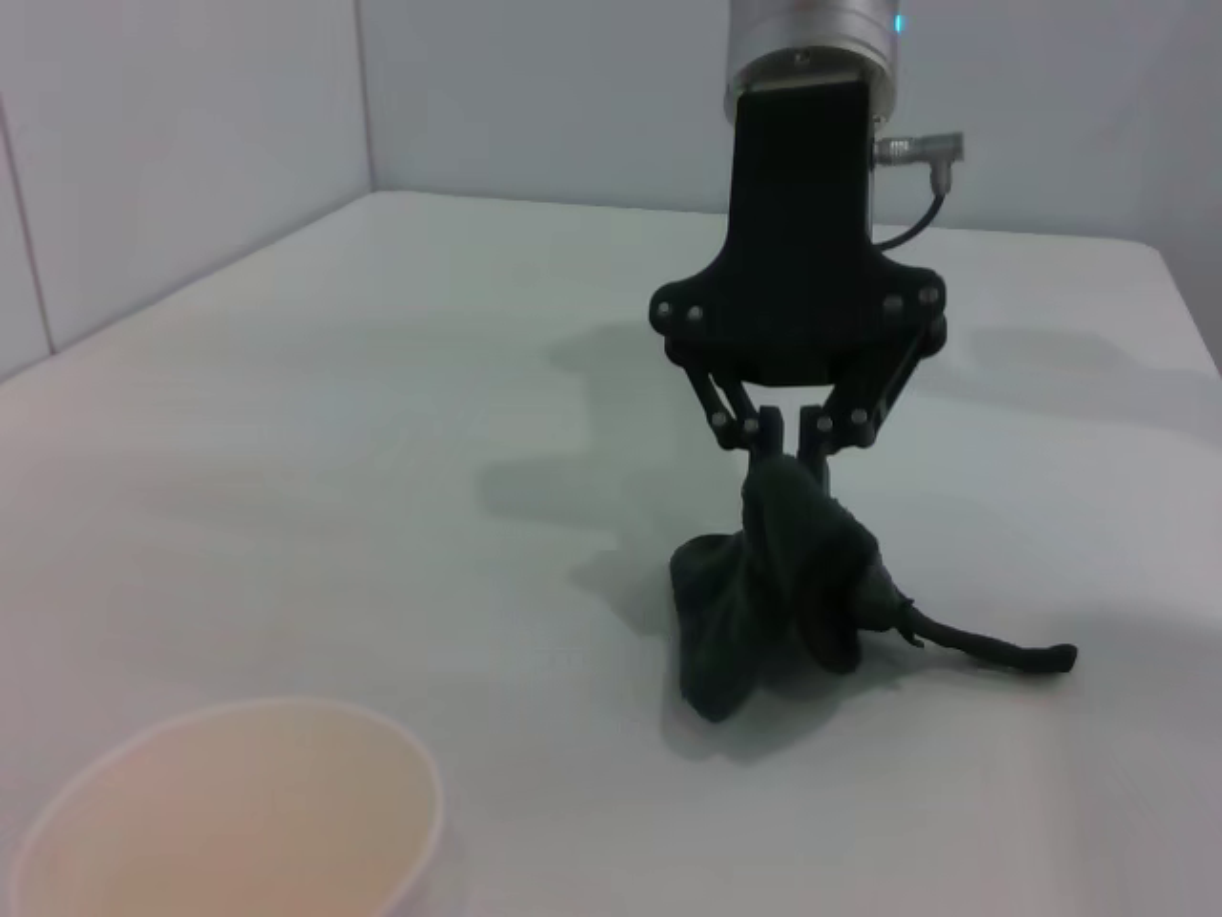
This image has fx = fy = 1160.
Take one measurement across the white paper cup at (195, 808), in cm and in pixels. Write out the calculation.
True size ≈ 7.1 cm
Edges: (50, 808), (442, 808)
Apparent size = 442 - 50 = 392 px
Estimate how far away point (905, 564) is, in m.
0.441
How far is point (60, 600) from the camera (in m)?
0.415
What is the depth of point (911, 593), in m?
0.424
